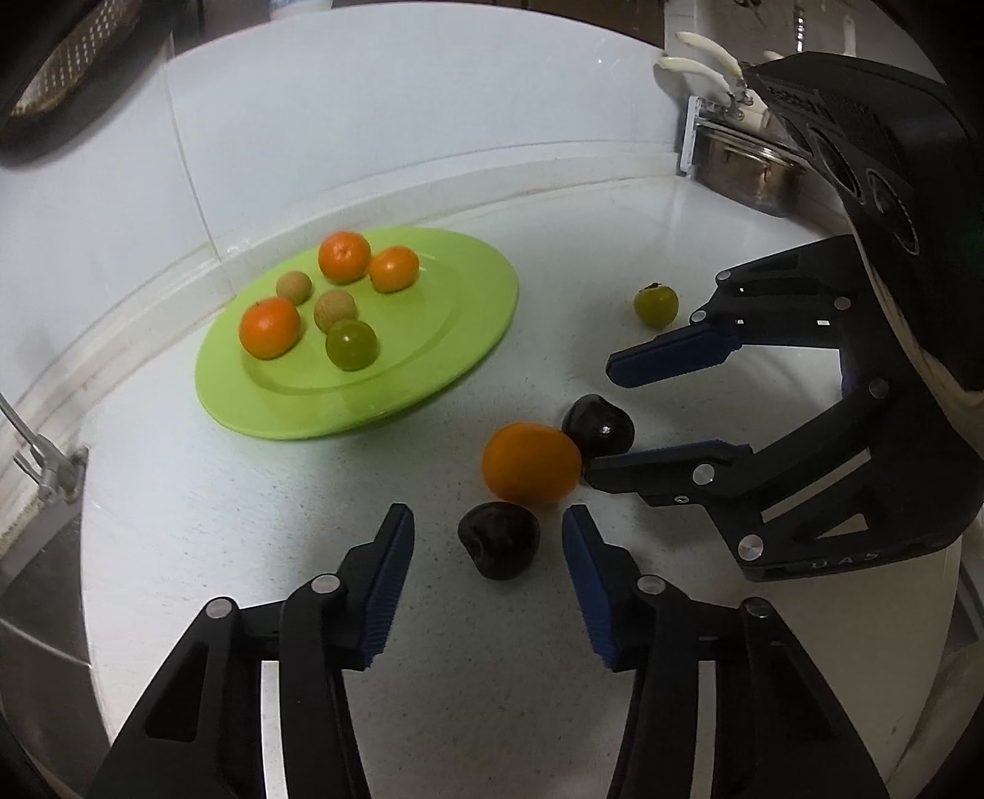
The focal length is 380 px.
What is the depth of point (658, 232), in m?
0.332
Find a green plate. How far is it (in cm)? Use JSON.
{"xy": [435, 328], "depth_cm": 21.8}
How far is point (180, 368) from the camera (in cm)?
22.5
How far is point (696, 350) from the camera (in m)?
0.130
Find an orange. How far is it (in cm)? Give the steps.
Location: (531, 464)
Opposite edges: (481, 463), (581, 463)
Apparent span = 581 - 481 = 100 px
Real span ≈ 3.8 cm
Depth = focal length · real span / apparent span = 380 · 3.8 / 100 = 14.4 cm
